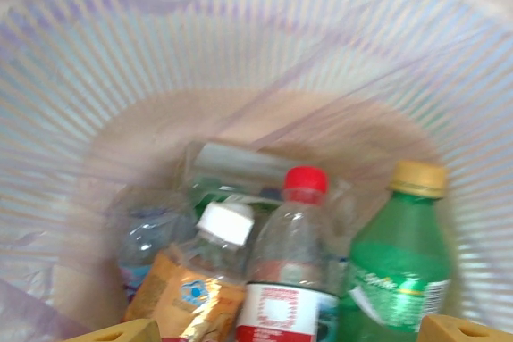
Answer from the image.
which is closer to the gripper's fingertips, the bottle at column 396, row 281 or the bin at column 349, row 80? give the object's name.
Answer: the bottle
Hey, how would you shift the cap at column 420, row 179 so it ends up where the bin at column 349, row 80 is? Use the camera's left/right, up/down and forward/back.
Answer: 0.043 m to the left, 0.055 m up and 0.007 m back
